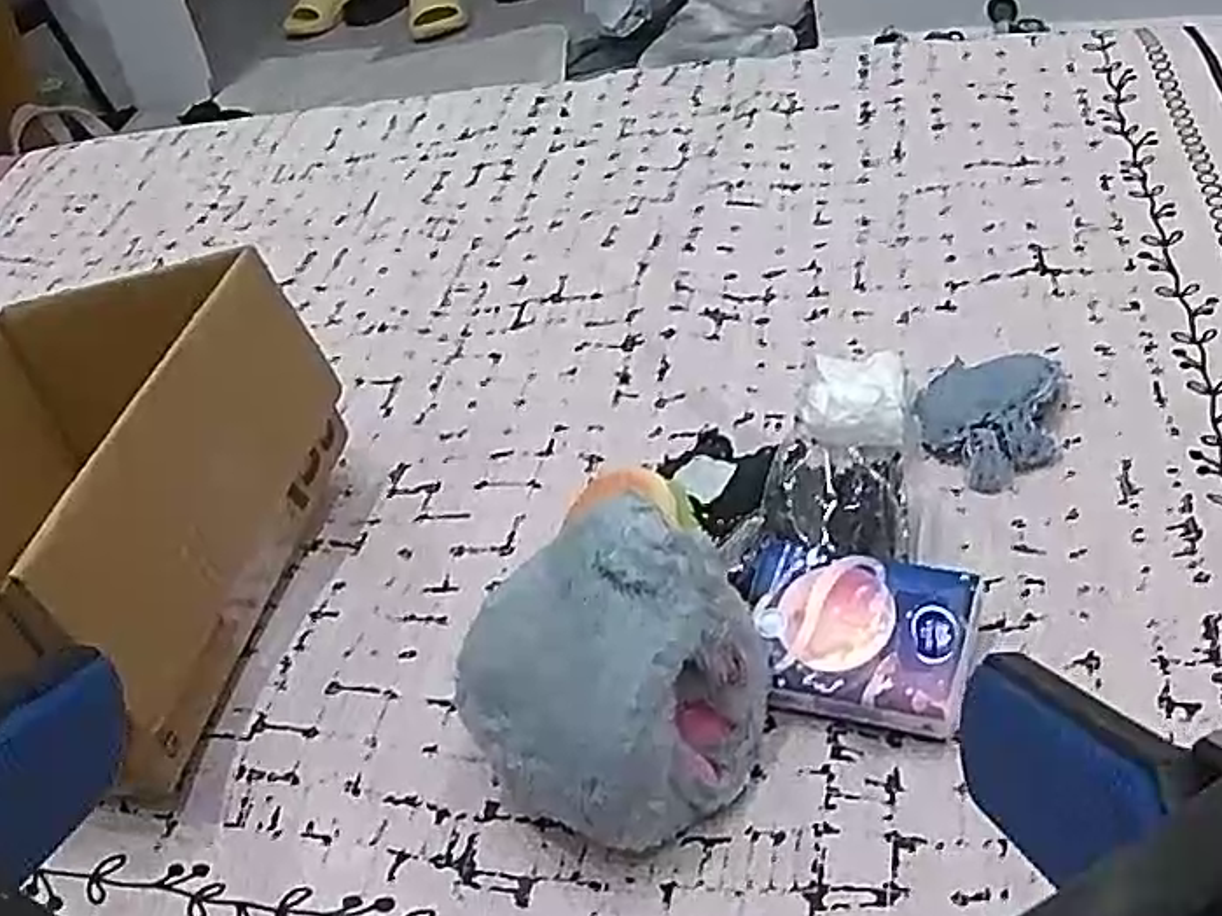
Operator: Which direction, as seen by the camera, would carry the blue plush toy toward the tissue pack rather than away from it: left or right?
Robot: right
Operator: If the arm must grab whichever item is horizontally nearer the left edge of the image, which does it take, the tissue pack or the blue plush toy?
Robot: the blue plush toy
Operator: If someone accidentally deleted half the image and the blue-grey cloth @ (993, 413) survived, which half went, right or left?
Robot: left
